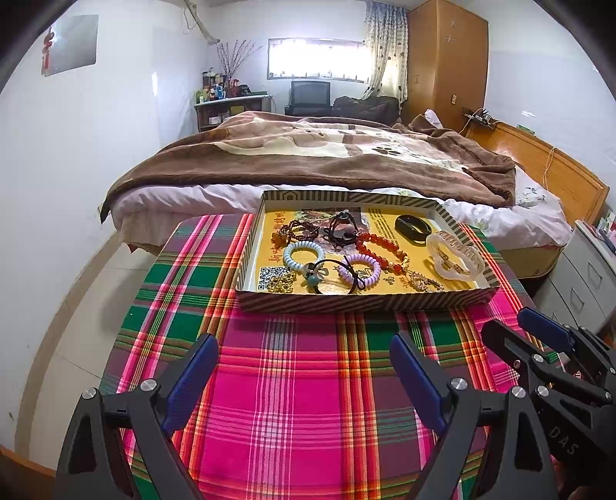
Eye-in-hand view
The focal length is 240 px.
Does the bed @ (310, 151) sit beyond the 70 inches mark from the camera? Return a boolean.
false
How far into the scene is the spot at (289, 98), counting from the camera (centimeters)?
213.7
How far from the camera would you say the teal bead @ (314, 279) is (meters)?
0.268
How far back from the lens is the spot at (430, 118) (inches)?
58.4
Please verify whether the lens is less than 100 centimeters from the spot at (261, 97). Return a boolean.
false
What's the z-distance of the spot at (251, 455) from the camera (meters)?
0.141
